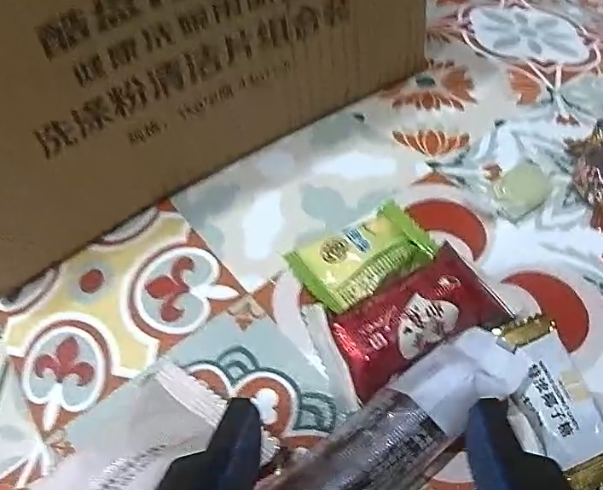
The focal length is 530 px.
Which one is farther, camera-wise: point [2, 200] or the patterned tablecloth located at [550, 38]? The patterned tablecloth located at [550, 38]
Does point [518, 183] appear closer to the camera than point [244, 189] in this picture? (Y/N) Y
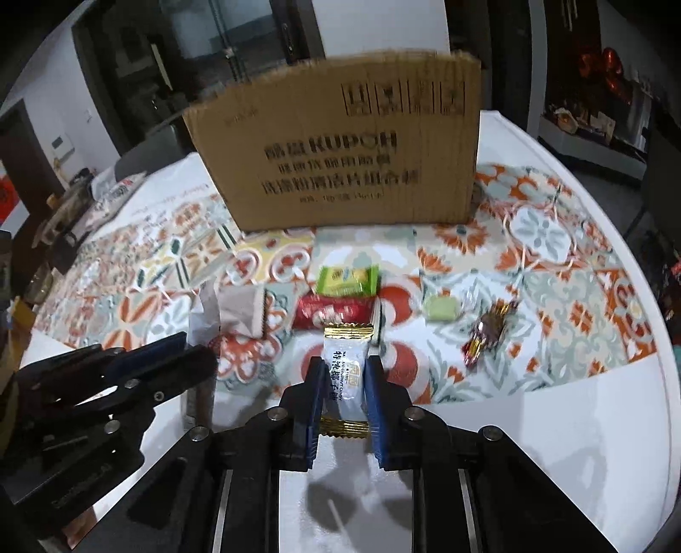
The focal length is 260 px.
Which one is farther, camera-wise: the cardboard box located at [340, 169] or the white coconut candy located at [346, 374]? The cardboard box
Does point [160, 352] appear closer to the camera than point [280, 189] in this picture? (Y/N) Y
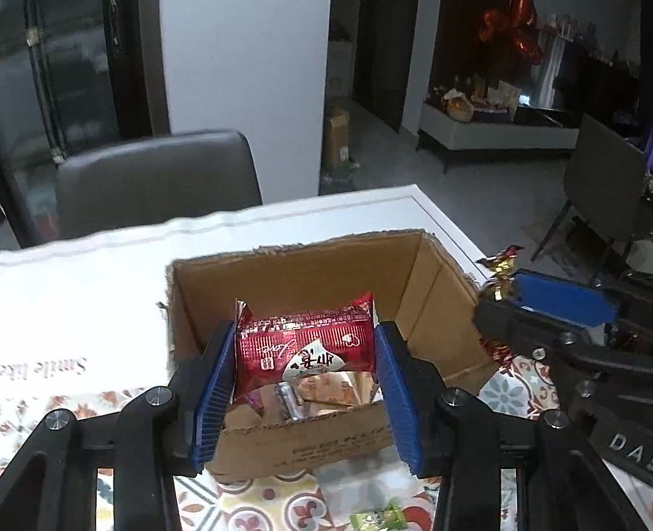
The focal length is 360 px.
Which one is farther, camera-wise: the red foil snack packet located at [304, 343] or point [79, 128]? Point [79, 128]
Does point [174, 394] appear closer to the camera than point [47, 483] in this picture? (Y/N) N
